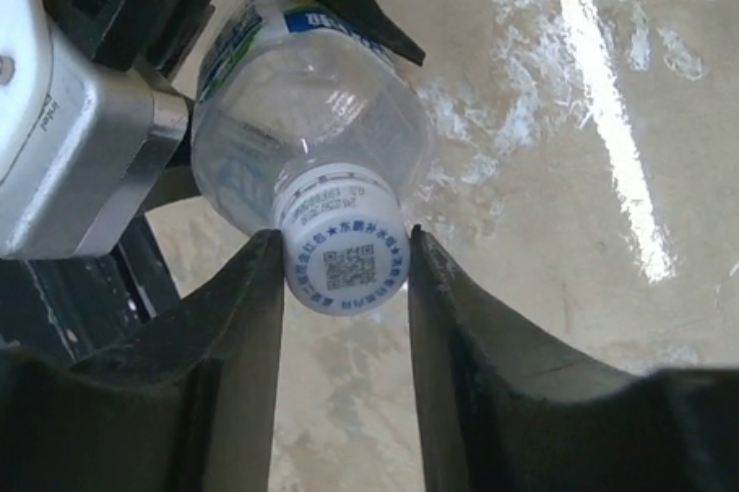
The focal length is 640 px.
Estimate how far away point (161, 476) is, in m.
0.06
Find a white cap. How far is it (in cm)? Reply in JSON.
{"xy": [337, 215], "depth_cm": 13.4}
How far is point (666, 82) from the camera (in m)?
0.33
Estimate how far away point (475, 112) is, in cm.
35.2
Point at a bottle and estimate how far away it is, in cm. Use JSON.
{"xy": [312, 138], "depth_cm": 17.5}
